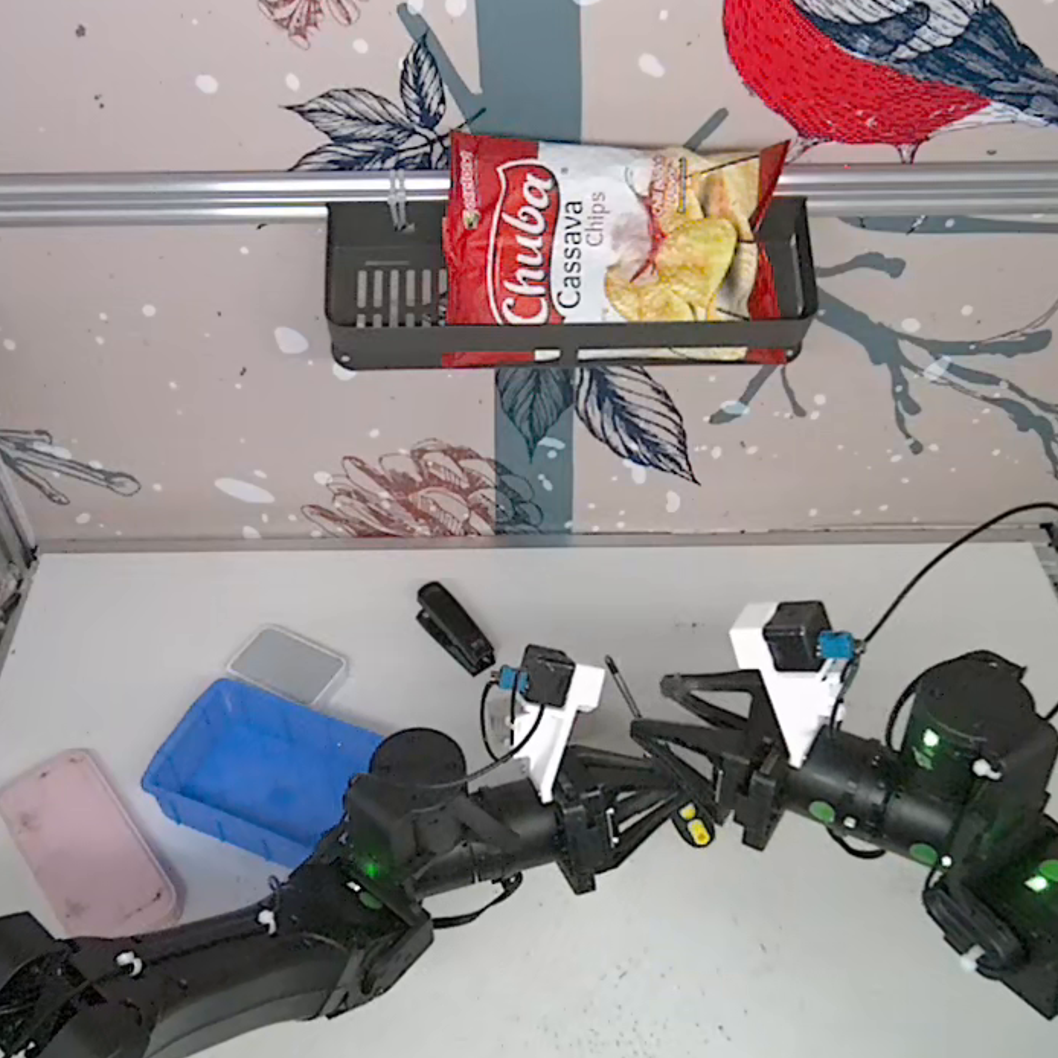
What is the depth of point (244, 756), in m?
1.059
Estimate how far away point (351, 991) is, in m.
0.640
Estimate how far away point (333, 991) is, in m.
0.618
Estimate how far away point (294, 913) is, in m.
0.620
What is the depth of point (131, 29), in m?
0.876
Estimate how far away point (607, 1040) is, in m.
0.881
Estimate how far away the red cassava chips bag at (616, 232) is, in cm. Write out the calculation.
Edges: (613, 321), (618, 143)
Physical size: about 13.4 cm
Size in pixels = sqrt((618 - 613)^2 + (321 - 143)^2) = 178 px
Focal length: about 1110 px
Depth = focal length * physical size / size in pixels = 1110 * 13.4 / 178 = 83.6 cm
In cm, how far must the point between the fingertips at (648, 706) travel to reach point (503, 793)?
10.8
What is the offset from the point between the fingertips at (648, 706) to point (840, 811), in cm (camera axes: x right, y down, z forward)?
9.9, 5.5, -7.7
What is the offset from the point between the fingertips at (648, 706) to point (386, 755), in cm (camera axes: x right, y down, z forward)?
-16.2, 2.4, -6.7
